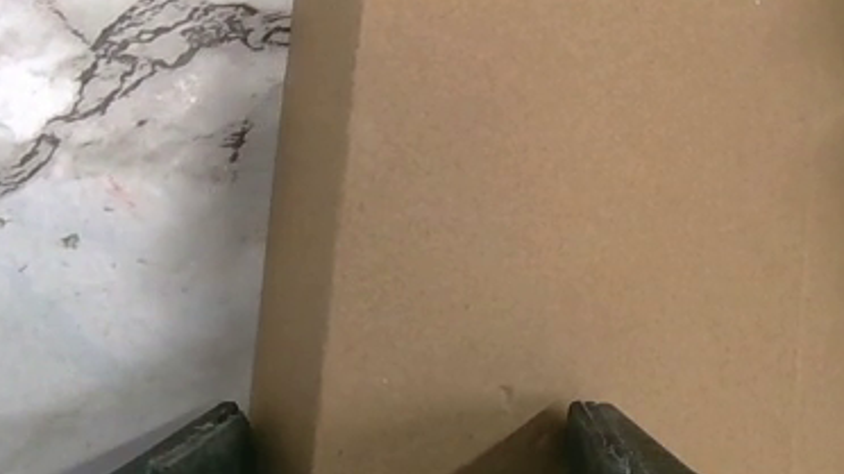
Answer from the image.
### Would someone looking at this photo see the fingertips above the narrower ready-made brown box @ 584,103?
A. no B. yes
A.

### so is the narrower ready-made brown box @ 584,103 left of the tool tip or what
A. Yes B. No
B.

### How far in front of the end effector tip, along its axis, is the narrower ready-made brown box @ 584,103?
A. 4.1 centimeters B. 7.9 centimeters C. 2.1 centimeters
A.

